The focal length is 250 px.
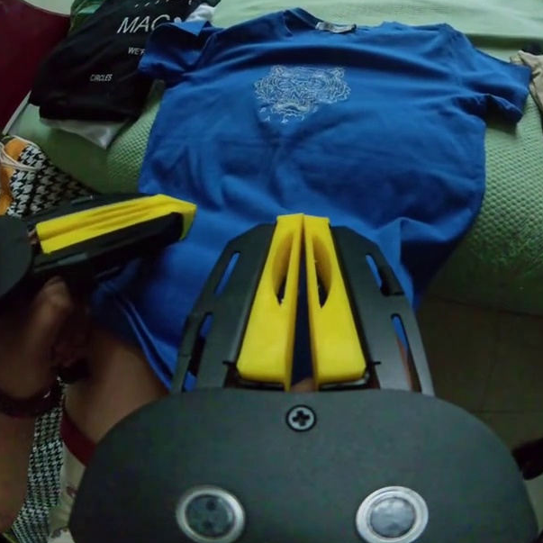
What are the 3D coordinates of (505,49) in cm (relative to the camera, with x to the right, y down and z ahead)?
(43.0, -40.2, 20.2)

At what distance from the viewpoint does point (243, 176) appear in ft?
0.955

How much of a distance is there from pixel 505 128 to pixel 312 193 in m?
0.286

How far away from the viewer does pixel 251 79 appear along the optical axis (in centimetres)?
31.6

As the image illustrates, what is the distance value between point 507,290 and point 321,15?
23.16 inches

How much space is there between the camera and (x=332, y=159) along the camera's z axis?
0.838 feet

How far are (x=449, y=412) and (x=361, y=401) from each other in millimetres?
22

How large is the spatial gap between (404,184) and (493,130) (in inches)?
6.55

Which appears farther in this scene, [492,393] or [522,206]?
[492,393]

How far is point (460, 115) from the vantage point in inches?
8.29

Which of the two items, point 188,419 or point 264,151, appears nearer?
point 188,419

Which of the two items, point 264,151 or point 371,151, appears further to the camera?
point 264,151

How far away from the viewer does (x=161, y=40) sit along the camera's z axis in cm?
30.8

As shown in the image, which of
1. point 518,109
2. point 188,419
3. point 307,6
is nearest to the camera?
point 188,419

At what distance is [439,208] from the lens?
0.217m

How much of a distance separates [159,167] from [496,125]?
0.488 metres

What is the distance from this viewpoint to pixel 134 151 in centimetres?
36.6

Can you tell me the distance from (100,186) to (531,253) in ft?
2.355

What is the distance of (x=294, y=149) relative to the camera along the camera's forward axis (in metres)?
0.269

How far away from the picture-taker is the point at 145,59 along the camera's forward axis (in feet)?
1.033

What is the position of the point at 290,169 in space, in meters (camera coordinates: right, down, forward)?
(0.020, -0.116, 0.270)

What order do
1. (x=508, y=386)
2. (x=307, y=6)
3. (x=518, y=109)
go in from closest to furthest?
1. (x=518, y=109)
2. (x=307, y=6)
3. (x=508, y=386)

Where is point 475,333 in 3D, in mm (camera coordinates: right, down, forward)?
(600, 218, 593)
